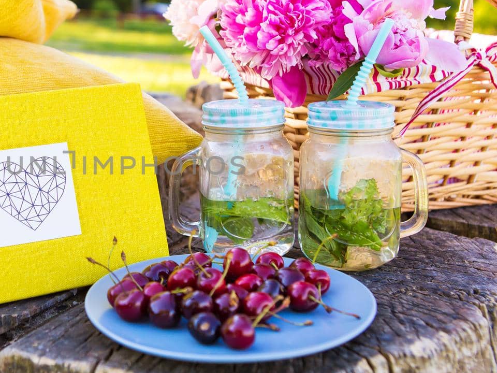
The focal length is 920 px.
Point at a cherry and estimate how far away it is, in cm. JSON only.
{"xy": [309, 298], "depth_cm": 66.5}
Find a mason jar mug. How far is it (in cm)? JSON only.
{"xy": [354, 186], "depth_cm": 75.4}
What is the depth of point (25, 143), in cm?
79.3
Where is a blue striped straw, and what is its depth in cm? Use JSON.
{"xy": [354, 99], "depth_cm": 75.1}
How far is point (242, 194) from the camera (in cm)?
78.3
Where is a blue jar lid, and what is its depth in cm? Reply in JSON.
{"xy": [350, 115], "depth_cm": 73.1}
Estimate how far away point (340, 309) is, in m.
0.678
